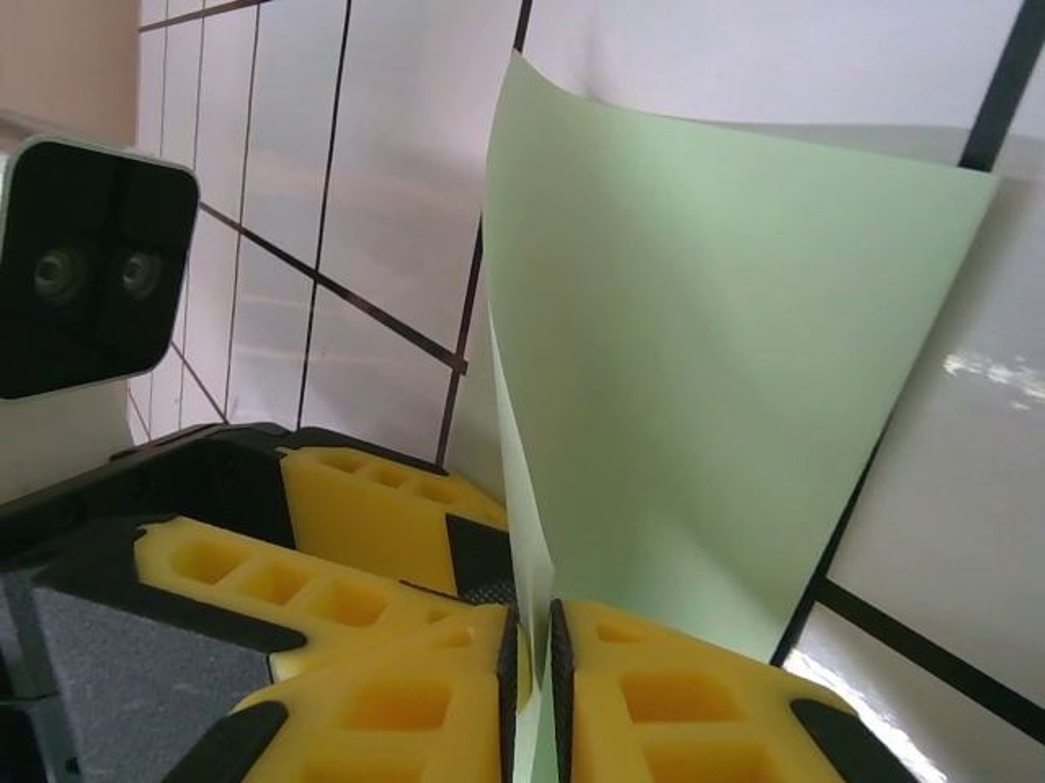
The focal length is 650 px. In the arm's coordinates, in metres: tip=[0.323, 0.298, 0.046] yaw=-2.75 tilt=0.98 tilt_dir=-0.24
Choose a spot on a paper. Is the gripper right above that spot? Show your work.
Paper: pixel (702, 376)
Going straight down, the gripper lands at: (680, 595)
Offset right in the picture ~ 0.007 m
Offset up in the picture ~ 0.038 m
Picture right, in the arm's axes = (cos(yaw), sin(yaw)) = (cos(-2.75), sin(-2.75)) = (-0.924, -0.382)
Picture up, in the arm's axes = (-sin(yaw), cos(yaw)) = (0.382, -0.924)
Move = offset right * picture right + offset up * picture up = 0.007 * (-0.924, -0.382) + 0.038 * (0.382, -0.924) = (0.008, -0.038) m
Goal = tip + move = (0.323, 0.298) + (0.008, -0.038) = (0.331, 0.260) m
Length of the move = sqrt(0.008**2 + (-0.038)**2) = 0.039 m
Lined up (within 0.02 m)? 0.039 >= 0.02, so no
